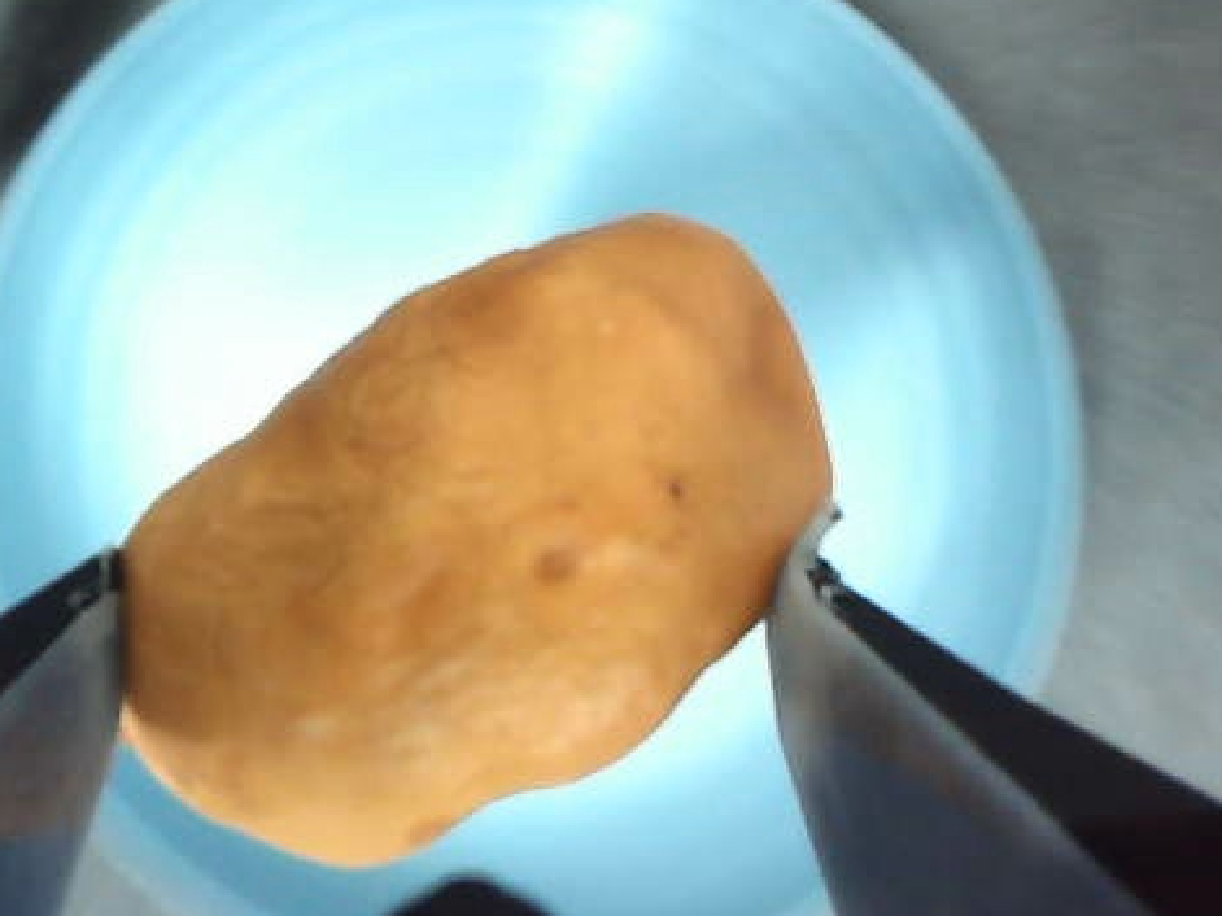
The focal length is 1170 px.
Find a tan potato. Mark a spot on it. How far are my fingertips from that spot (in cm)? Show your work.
Where the fingertips would meet: pixel (450, 580), depth ~ 13.4 cm
Tan potato: pixel (434, 592), depth ~ 10.8 cm
Ahead = object depth - fingertip depth = 10.8 - 13.4 = -2.6 cm
Right of the fingertips ~ -0.1 cm
Down from the fingertips ~ -0.4 cm
Distance = sqrt(ahead**2 + right**2 + down**2) = sqrt((-2.6)**2 + (-0.1)**2 + (-0.4)**2) = 2.6 cm
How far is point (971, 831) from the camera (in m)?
0.09
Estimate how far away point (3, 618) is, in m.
0.11
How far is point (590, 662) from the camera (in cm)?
10.8
